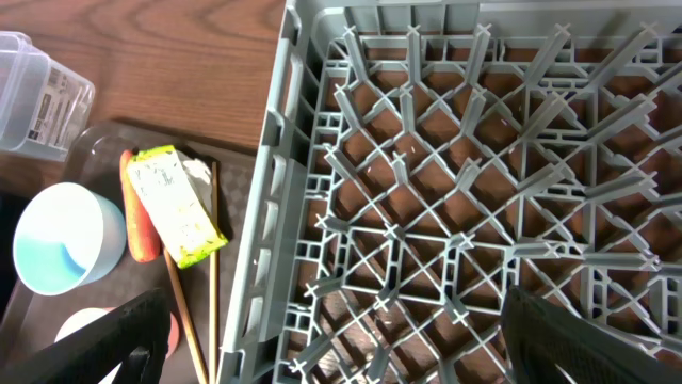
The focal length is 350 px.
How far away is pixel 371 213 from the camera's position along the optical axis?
0.335 meters

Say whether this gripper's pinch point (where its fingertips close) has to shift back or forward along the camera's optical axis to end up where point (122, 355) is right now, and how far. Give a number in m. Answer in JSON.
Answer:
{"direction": "back", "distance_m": 0.024}

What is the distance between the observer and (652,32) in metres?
0.241

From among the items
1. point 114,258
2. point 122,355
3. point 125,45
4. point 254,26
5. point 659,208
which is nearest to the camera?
point 122,355

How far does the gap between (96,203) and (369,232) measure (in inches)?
11.40

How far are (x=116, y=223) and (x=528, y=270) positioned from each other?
41.1 centimetres

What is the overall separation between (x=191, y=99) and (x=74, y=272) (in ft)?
0.763

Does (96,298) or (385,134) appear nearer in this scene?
(385,134)

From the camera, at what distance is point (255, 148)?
1.254ft

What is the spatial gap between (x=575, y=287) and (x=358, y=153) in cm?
22.2

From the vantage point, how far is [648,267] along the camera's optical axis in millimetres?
263

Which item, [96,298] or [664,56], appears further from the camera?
[96,298]

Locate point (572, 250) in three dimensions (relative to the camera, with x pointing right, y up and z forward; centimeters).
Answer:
(19.6, -5.0, 28.6)

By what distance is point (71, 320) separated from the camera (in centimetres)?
39.2

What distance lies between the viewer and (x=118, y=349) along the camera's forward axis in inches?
2.77

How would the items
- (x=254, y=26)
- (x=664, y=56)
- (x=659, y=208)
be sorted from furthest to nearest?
1. (x=254, y=26)
2. (x=664, y=56)
3. (x=659, y=208)

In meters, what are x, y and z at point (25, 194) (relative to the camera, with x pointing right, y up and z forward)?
(-0.406, -0.005, 0.446)

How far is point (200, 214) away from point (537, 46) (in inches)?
14.47

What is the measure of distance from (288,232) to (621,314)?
283mm

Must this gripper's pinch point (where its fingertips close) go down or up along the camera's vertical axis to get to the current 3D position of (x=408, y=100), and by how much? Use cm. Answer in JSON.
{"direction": "up", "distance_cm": 10.8}

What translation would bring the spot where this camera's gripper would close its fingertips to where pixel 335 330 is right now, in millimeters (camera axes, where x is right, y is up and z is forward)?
(-2, -97, 232)

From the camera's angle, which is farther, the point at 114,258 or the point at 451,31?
the point at 114,258

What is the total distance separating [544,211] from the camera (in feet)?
0.973

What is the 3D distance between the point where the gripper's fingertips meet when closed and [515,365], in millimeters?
46

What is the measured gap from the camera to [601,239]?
0.938 ft

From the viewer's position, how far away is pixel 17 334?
0.403 meters

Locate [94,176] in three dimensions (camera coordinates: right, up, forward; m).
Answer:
(-0.298, 0.017, 0.421)
